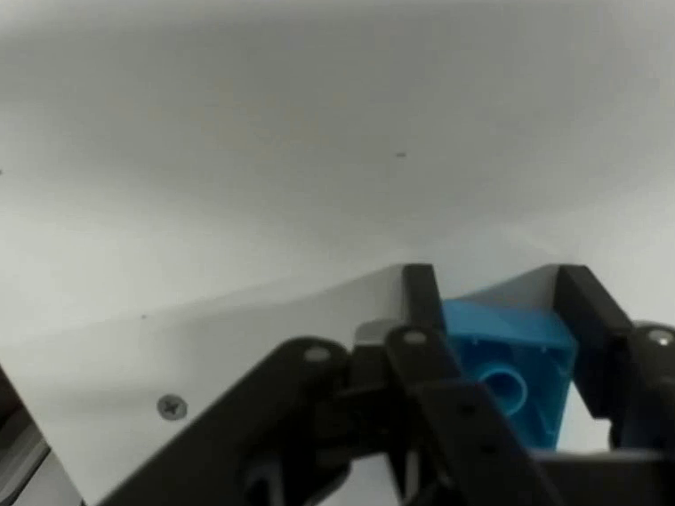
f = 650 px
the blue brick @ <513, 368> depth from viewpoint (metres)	0.151
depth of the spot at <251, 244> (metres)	0.175
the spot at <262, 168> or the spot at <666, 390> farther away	spot at <262, 168>
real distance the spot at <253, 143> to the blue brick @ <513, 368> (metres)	0.086
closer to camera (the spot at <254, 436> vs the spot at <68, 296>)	spot at <254, 436>
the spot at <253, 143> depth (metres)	0.169
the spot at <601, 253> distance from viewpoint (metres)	0.167
